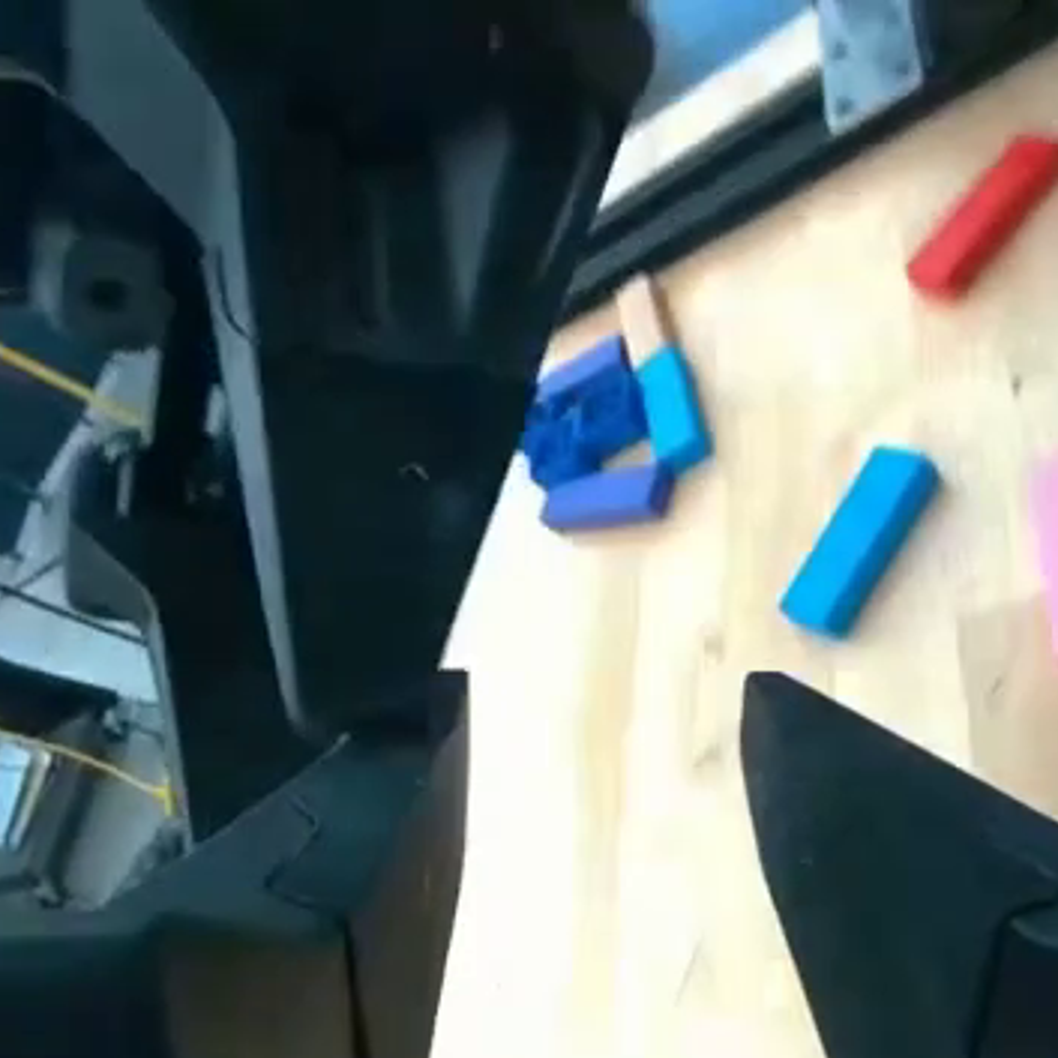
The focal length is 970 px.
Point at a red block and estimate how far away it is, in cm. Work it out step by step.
Position in the image: (1014, 184)
Edges: (923, 293), (1052, 139)
Apparent size = √((1052 − 923)² + (293 − 139)²) = 201 px
Physical size ≈ 7.9 cm
Distance from the camera = focal length × physical size / apparent size = 970 × 7.9 / 201 = 38.1 cm
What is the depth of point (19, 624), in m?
3.868
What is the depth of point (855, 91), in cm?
49.5
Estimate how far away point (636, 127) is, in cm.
69.7
